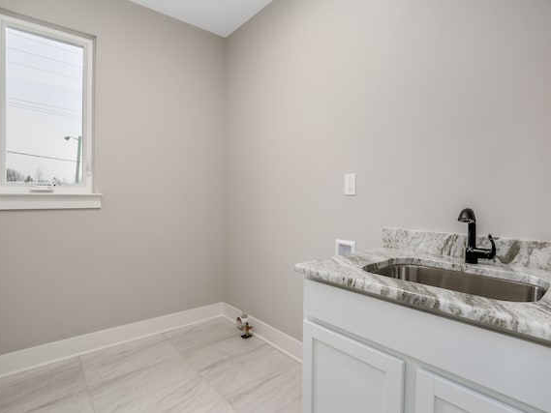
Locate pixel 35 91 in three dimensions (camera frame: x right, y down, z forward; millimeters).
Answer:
(-1620, -779, 2127)

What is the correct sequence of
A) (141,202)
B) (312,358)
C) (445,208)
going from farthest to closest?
(141,202)
(445,208)
(312,358)

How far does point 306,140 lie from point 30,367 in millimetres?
2335

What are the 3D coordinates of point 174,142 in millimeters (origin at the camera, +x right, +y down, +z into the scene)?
(-848, -541, 2613)

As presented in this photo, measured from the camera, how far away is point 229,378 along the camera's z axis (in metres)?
1.90

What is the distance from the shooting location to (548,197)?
1.08 meters

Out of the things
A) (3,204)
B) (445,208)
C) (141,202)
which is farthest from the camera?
(141,202)

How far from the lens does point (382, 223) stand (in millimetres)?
1626

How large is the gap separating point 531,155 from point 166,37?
2.64m

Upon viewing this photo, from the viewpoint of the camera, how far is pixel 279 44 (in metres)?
2.26

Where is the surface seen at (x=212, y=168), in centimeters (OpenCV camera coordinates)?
(-58, -35, 284)

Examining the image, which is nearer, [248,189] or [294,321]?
[294,321]

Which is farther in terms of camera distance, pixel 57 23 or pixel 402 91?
pixel 57 23

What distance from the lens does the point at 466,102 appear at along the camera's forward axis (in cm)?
129

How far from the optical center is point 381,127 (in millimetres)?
1618

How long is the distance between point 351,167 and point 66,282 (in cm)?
209

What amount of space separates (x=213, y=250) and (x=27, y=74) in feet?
6.06

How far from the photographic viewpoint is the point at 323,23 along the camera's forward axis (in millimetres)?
1915

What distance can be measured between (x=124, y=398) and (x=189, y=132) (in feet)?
6.45

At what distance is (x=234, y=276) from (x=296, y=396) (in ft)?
4.14

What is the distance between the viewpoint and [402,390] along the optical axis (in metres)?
0.85

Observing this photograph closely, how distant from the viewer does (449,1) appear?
1.34 m
